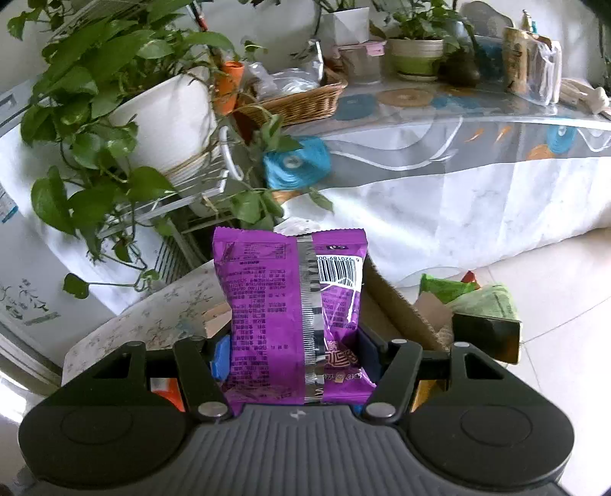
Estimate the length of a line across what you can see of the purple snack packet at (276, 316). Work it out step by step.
Physical size: about 5.7 cm
Opposite edges: (232, 319), (358, 311)
Size in the image = sqrt((358 - 232)^2 + (319 - 311)^2) = 126 px
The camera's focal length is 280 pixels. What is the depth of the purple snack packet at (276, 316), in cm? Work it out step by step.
Depth = focal length * physical size / size in the image = 280 * 5.7 / 126 = 12.7 cm
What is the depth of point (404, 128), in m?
0.378
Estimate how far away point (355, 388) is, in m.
0.112
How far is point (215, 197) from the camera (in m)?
0.353
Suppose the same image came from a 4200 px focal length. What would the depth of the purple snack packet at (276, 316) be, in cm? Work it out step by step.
Depth = focal length * physical size / size in the image = 4200 * 5.7 / 126 = 190.0 cm
